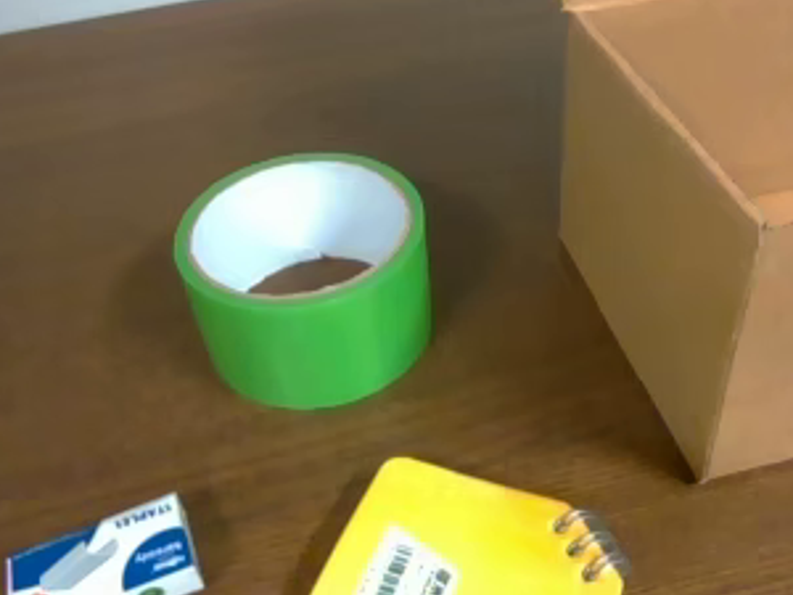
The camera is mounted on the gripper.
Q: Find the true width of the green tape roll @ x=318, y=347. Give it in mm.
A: about 80mm
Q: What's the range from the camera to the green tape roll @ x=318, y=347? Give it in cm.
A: about 28.5cm
